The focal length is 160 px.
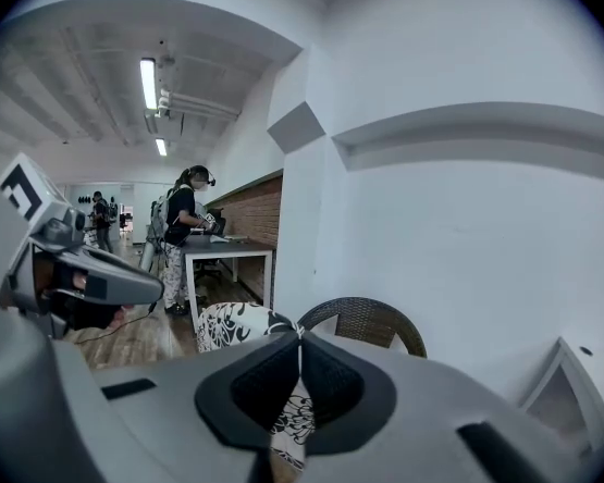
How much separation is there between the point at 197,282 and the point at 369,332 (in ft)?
8.300

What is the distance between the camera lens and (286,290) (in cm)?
108.0

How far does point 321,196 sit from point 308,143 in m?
0.377

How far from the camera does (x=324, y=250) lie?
2.920ft

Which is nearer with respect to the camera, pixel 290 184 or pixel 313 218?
pixel 313 218

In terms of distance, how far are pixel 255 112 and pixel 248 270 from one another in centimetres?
210.4

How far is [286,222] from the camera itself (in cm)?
108.5

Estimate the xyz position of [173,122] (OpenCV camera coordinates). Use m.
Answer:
(-2.860, -2.726, 2.655)

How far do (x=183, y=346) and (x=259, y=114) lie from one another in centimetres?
251.5

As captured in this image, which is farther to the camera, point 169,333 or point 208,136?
point 208,136

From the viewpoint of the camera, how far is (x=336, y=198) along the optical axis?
2.935 ft

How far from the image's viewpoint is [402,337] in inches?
22.22

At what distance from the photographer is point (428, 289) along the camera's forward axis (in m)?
0.581

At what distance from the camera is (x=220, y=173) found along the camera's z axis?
305.0 cm

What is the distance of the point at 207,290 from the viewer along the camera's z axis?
202.9cm

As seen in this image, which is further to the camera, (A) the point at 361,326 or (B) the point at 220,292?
(B) the point at 220,292

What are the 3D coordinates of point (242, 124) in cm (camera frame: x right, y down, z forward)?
(-92.3, -183.5, 218.0)
